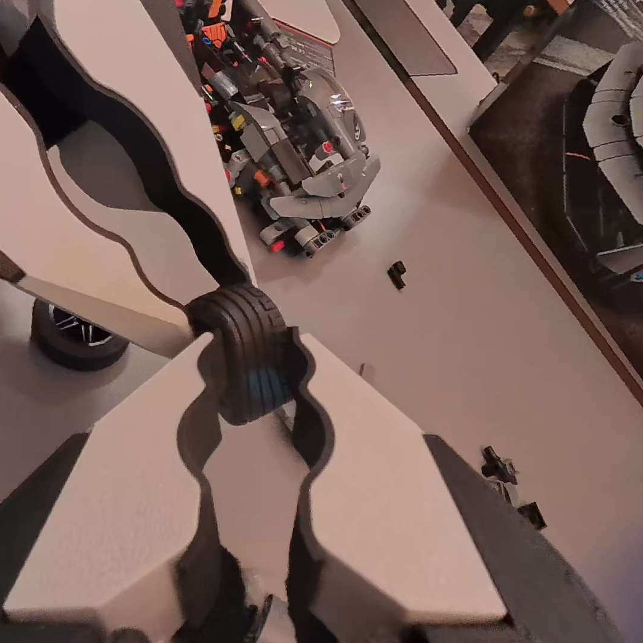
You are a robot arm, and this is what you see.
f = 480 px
Input: which of the point at 394,210 and the tyre at 256,386 does the camera see from farther away
Output: The point at 394,210.
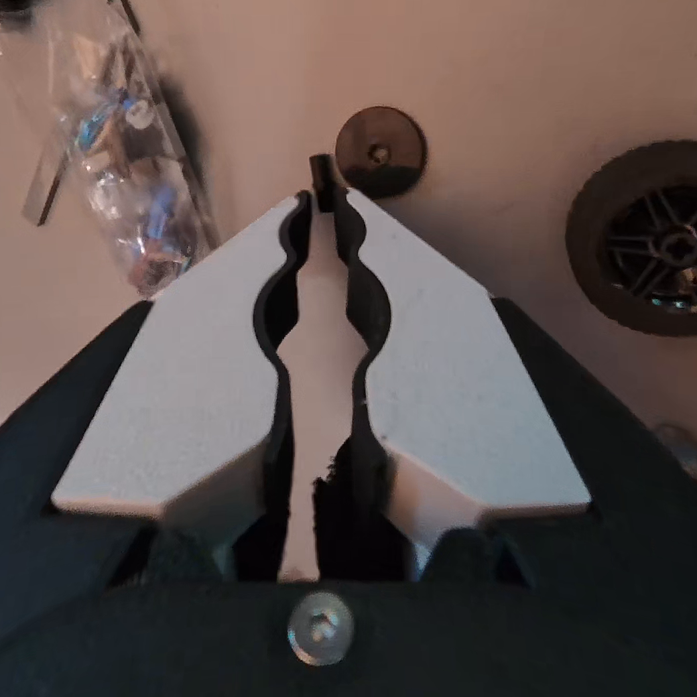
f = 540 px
Input: which of the spoked wheel at 683,239 and the small black pin at 322,175 does the camera see from farther away
Output: The small black pin.
